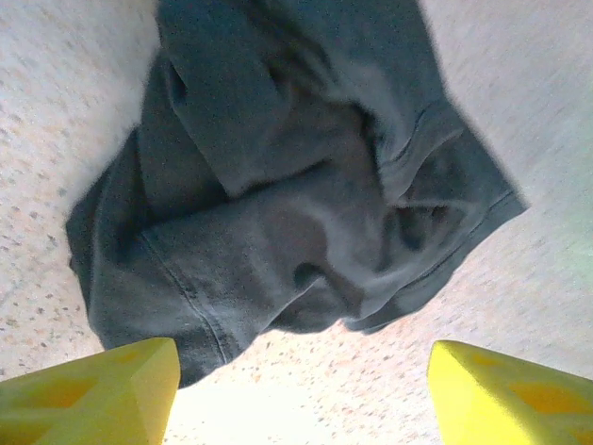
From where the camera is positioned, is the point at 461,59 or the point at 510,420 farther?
the point at 461,59

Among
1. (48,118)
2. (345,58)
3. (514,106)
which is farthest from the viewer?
(514,106)

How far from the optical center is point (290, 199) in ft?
0.622

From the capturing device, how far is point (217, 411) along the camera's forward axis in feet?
0.808

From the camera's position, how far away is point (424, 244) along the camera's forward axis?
0.803 ft

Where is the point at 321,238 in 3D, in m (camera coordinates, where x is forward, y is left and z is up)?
(0.213, -0.015, -0.009)

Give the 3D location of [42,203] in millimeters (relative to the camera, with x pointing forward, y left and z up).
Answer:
(202, 140, 11)

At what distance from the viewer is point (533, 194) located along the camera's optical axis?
355 millimetres

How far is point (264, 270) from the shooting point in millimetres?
188

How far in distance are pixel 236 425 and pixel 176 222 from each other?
0.528 feet

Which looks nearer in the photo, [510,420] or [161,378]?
[510,420]

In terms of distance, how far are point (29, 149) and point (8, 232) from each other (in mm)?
46

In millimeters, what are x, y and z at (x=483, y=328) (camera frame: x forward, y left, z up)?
(339, -174, -99)

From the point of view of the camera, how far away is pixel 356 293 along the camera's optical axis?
0.809 feet

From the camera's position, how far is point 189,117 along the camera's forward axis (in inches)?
6.19

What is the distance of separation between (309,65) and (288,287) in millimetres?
114

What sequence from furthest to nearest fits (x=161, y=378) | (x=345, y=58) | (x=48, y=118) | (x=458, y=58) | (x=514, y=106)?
(x=514, y=106), (x=458, y=58), (x=48, y=118), (x=345, y=58), (x=161, y=378)

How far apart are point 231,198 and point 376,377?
20.3 centimetres

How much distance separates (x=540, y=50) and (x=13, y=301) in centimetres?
46.5

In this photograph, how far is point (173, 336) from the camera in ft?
0.600

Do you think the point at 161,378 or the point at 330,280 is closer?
the point at 161,378

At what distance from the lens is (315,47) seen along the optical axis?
6.80 inches

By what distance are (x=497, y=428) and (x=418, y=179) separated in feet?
0.623
